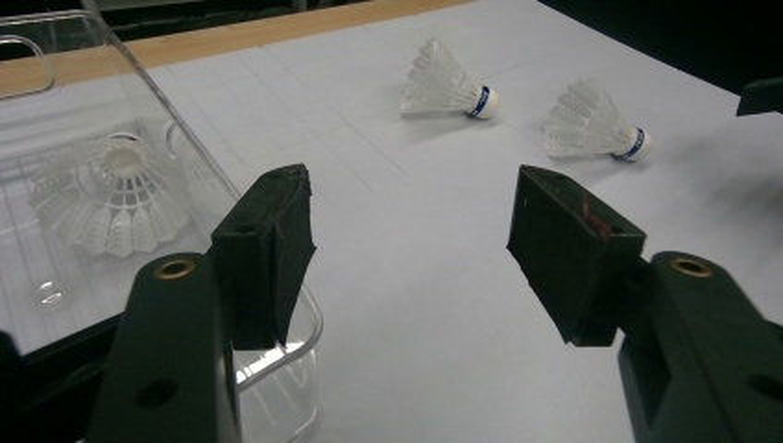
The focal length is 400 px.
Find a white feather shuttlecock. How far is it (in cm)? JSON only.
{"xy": [108, 200], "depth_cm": 22.1}
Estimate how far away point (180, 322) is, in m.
0.06
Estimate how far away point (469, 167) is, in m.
0.30
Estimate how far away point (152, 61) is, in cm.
37.6
